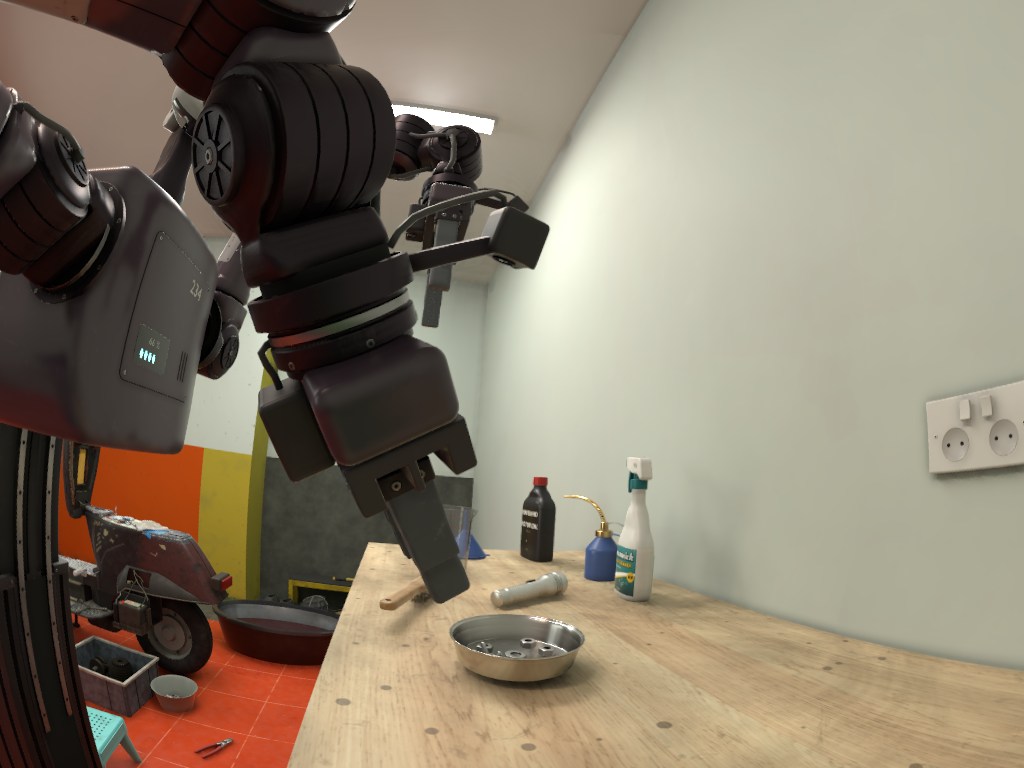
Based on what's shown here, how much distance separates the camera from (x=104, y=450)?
2.375m

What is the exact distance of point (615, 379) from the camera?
127.4 cm

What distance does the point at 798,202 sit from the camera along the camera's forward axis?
0.617 metres

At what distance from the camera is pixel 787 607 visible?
55.1 centimetres

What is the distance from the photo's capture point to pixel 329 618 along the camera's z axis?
2.235 m

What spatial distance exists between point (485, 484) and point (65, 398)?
2.778 m

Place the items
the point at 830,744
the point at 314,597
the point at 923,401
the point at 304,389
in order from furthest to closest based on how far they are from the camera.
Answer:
1. the point at 314,597
2. the point at 923,401
3. the point at 830,744
4. the point at 304,389

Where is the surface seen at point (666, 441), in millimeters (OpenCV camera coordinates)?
(351, 131, 980)

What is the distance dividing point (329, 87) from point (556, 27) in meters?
1.725

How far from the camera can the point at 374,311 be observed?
15.6 cm

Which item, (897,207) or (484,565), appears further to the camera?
(484,565)

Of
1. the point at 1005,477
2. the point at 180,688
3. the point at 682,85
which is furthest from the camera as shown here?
the point at 180,688

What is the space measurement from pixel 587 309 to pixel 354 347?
1443 mm

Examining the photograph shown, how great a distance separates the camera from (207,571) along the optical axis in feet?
4.953

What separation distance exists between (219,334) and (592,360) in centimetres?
113.1

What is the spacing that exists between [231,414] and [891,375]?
3.341 metres

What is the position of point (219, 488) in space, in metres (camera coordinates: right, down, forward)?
(-2.010, 0.718, 2.599)

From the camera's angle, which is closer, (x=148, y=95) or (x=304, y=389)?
(x=304, y=389)

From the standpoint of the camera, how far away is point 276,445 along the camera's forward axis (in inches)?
6.30

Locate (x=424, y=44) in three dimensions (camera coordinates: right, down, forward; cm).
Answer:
(-34.6, -134.2, 141.2)

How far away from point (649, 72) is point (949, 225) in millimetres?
1136

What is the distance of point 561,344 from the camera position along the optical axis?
1771mm
